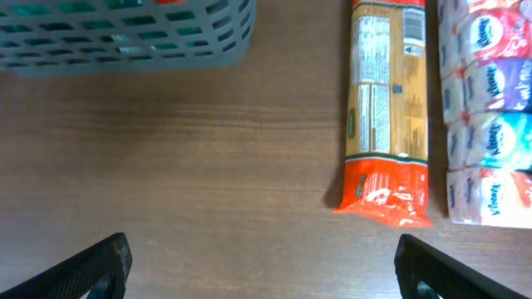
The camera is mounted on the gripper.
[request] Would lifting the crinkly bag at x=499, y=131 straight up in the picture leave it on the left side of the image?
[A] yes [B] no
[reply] B
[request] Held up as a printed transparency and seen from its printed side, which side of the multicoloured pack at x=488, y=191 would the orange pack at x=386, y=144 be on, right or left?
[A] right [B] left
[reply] B
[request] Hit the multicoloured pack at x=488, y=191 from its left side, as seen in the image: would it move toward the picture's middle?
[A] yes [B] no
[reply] B
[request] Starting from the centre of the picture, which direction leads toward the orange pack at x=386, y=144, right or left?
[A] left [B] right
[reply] B
